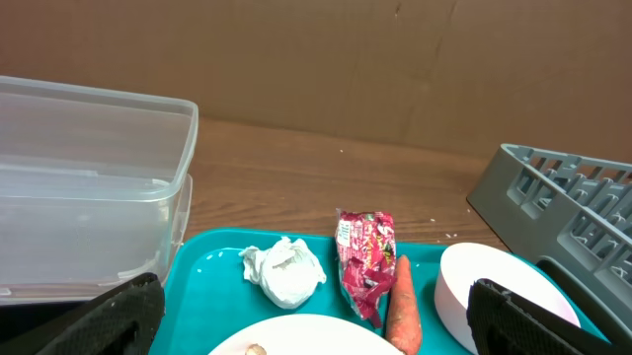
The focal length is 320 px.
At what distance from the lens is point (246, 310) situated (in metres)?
0.270

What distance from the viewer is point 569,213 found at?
0.366 meters

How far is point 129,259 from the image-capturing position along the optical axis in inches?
9.58

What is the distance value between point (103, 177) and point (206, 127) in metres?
0.212

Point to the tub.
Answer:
(89,187)

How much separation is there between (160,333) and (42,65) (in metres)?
0.536

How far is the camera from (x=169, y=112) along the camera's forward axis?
1.152 ft

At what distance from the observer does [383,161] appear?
0.599m

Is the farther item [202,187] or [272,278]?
[202,187]

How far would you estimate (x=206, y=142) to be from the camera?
515 millimetres

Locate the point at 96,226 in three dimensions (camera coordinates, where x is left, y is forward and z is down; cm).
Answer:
(15.2, 21.9, 3.3)

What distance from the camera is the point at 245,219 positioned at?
14.83 inches

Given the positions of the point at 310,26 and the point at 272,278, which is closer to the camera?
the point at 272,278

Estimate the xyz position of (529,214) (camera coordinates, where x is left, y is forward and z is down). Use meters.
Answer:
(-0.276, 0.411, 0.047)

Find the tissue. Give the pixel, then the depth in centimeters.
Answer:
[284,273], 27.8 centimeters

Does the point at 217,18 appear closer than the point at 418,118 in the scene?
Yes

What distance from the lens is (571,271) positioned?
1.164ft

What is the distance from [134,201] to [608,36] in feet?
2.800

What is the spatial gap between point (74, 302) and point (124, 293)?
0.729ft
